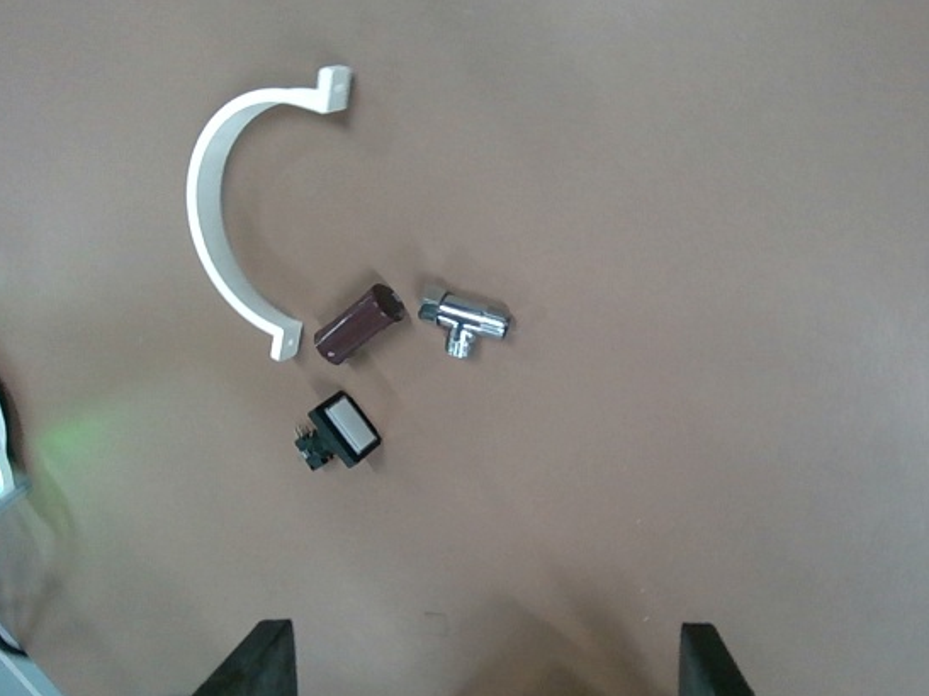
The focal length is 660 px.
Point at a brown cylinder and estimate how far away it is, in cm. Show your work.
Pixel: (357, 323)
Edge pixels: (323, 356), (397, 295)
Size in pixels = √((397 − 323)² + (356 − 295)²) = 96 px
True size ≈ 6.6 cm
Depth = focal length × true size ÷ size in pixels = 660 × 6.6 ÷ 96 = 45.4 cm
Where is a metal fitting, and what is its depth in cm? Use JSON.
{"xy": [464, 316], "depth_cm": 42.6}
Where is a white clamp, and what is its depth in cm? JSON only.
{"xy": [213, 202], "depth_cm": 45.7}
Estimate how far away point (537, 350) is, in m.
0.44
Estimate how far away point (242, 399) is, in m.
0.52
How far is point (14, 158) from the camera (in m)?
0.49
